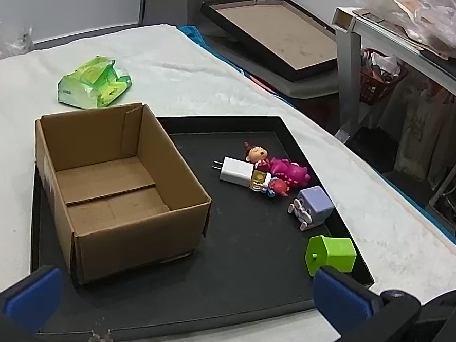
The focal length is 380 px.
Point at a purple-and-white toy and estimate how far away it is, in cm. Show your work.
Position in the image: (311, 204)
Endpoints: (296, 217), (327, 195)
Size in the image = √((327 - 296)² + (217 - 195)²) = 38 px
True size ≈ 5.3 cm
Depth = focal length × true size / size in the image = 380 × 5.3 / 38 = 53.0 cm
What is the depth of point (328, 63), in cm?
95.9
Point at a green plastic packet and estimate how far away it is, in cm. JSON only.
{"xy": [97, 82], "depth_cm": 69.9}
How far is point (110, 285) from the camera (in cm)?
41.7
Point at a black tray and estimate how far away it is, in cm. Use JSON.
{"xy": [245, 272], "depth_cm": 45.7}
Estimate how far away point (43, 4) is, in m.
1.571
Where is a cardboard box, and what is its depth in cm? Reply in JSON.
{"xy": [129, 204], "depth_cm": 49.8}
